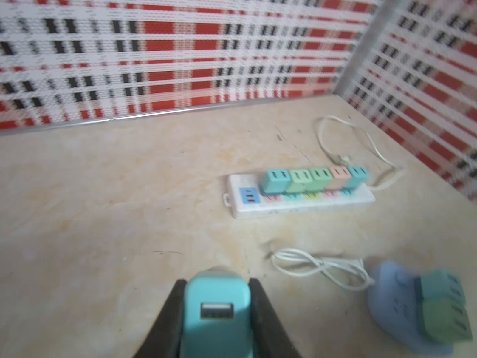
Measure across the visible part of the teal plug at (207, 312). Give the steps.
True span ≈ 2.5 cm
Edges: (184, 312), (250, 312)
Apparent span = 250 − 184 = 66 px
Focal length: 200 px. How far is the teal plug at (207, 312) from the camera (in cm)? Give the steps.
Distance from the camera = focal length × true span ÷ apparent span = 200 × 2.5 ÷ 66 = 7.6 cm
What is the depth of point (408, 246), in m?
0.391
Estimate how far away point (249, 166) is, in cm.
45.9
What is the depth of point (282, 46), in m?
0.599
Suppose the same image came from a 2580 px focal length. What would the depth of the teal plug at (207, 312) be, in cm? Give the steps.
Distance from the camera = focal length × true span ÷ apparent span = 2580 × 2.5 ÷ 66 = 97.7 cm
